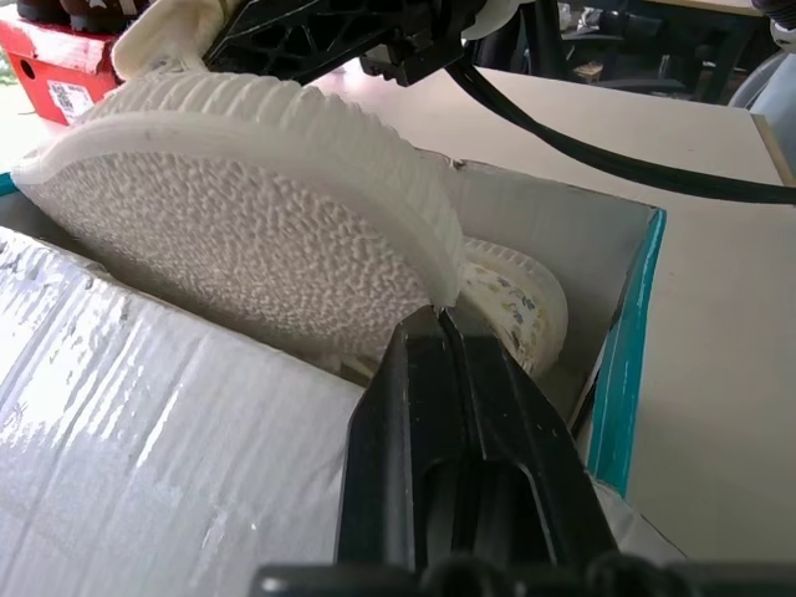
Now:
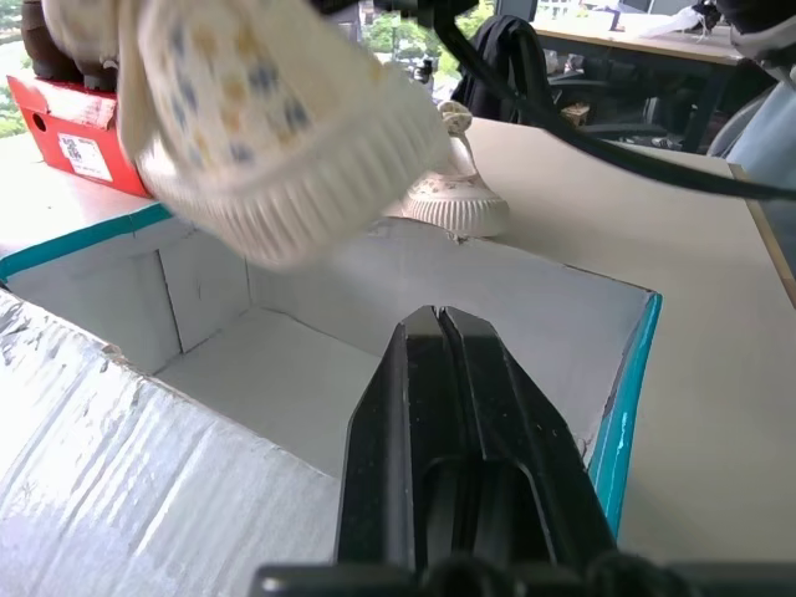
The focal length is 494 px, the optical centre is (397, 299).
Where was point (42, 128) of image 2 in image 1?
[31, 76]
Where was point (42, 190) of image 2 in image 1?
[34, 141]
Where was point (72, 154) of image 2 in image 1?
[63, 103]
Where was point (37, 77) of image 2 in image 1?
[22, 19]
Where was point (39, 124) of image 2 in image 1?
[27, 71]
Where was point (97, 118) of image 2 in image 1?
[86, 61]
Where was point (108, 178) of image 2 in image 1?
hidden
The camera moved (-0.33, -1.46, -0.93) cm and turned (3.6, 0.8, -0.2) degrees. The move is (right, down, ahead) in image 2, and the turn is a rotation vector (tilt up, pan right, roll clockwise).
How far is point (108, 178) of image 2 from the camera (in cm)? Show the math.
Match in image 1: hidden, so can't triangulate
Estimated depth ≈ 42.6 cm
